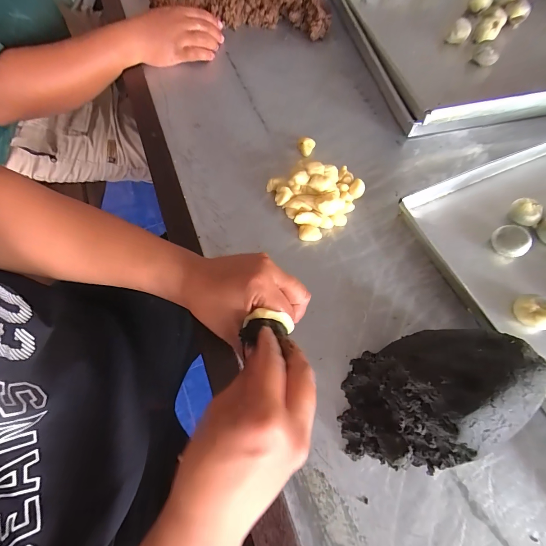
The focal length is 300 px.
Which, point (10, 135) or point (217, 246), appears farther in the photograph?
point (10, 135)

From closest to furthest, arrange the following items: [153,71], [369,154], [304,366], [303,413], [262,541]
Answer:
1. [303,413]
2. [304,366]
3. [262,541]
4. [369,154]
5. [153,71]

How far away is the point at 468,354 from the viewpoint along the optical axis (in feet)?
0.88

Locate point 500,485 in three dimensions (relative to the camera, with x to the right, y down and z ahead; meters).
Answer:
(0.216, 0.202, 0.288)

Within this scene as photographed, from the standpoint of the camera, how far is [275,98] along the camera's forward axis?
1.660ft

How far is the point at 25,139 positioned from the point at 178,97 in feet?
1.08

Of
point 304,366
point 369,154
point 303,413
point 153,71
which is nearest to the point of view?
point 303,413

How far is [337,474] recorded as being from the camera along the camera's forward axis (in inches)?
11.42

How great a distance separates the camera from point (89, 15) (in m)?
0.81

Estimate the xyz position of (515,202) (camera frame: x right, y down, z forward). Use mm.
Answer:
(321, -93, 402)

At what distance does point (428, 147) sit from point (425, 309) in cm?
27.4

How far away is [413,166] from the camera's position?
18.16 inches

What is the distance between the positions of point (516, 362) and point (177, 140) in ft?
1.66

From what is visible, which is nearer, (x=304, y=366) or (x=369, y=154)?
(x=304, y=366)

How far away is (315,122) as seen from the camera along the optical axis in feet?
1.64

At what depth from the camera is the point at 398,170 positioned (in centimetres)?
45.4

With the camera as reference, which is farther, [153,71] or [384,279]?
[153,71]

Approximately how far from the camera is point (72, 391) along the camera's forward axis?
26.6 cm

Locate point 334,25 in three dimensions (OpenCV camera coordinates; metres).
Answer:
(0.120, -0.477, 0.587)

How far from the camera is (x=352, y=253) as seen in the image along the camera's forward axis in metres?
0.40

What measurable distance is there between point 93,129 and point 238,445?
0.71m

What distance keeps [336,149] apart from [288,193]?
12.9cm

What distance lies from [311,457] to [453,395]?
144 millimetres
